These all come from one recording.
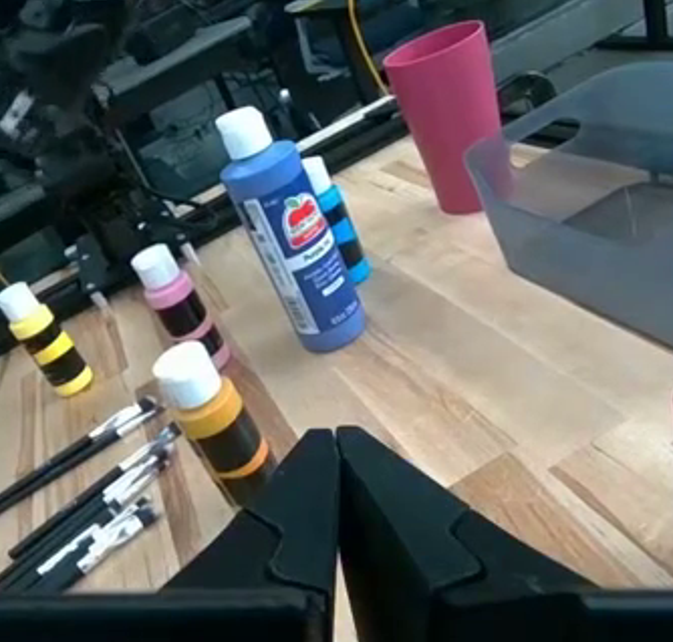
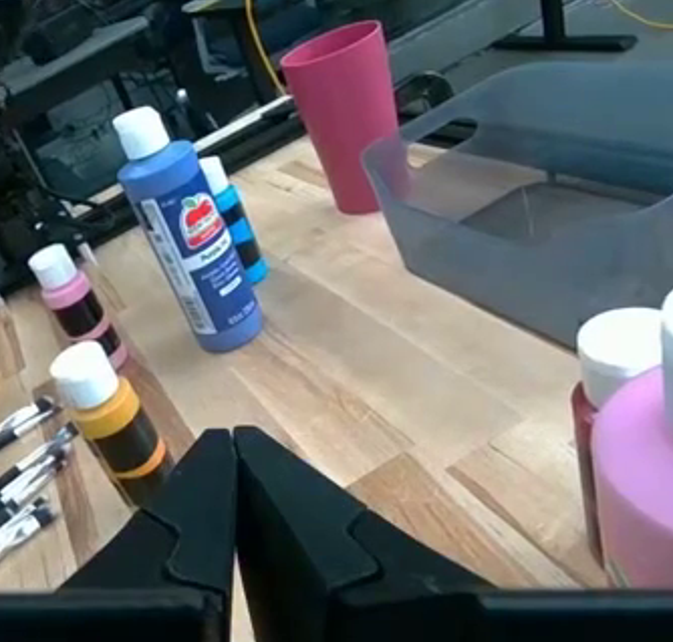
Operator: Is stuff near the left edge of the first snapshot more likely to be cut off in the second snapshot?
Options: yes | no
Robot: yes
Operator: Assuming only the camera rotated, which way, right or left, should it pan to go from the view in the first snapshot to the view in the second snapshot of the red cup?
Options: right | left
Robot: right
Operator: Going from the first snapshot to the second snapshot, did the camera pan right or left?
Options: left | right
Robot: right
